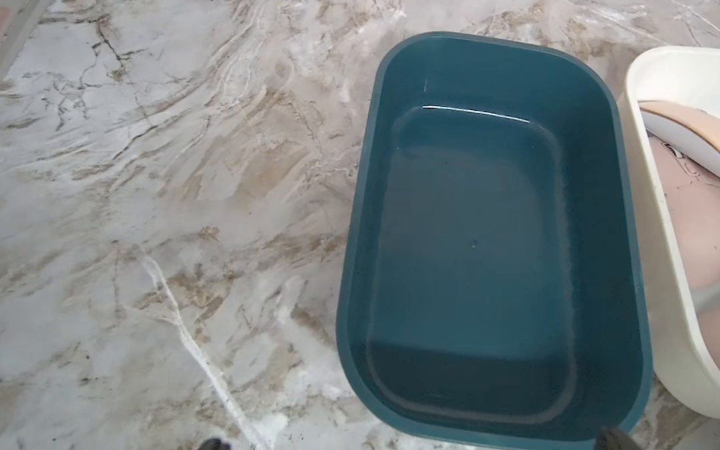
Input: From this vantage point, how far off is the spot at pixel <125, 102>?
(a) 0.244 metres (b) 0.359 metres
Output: (b)
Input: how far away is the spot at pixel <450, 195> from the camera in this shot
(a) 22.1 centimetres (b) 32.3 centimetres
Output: (b)
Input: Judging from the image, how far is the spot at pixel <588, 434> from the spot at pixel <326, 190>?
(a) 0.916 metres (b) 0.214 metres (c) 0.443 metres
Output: (b)
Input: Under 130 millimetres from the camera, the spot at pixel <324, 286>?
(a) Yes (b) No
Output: (b)
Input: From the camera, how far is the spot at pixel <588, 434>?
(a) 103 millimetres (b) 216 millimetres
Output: (b)
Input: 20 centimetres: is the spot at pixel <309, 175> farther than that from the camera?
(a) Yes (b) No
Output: (a)
